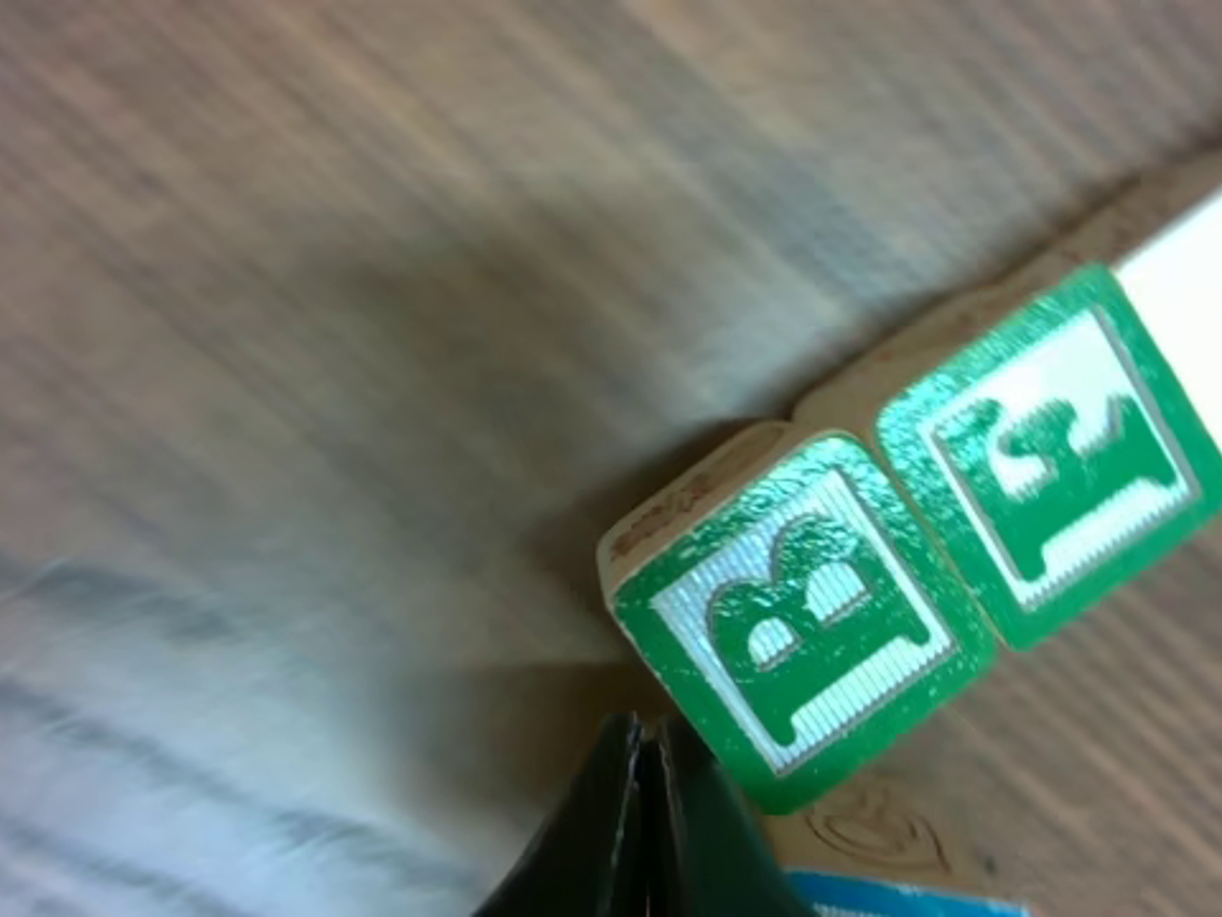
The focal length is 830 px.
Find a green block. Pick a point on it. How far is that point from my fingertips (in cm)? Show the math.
Where the fingertips would meet: at (642, 758), depth ≈ 9.5 cm
Green block: at (1045, 444), depth ≈ 8.3 cm
Forward = object depth - fingertip depth = 8.3 - 9.5 = -1.2 cm
Right of the fingertips ≈ 4.1 cm
Down from the fingertips ≈ -3.6 cm
Total distance = sqrt(forward^2 + right^2 + down^2) = sqrt((-1.2)^2 + 4.1^2 + (-3.6)^2) = 5.6 cm
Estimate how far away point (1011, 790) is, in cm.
11.7
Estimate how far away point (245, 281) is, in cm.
10.3
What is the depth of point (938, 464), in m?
0.083
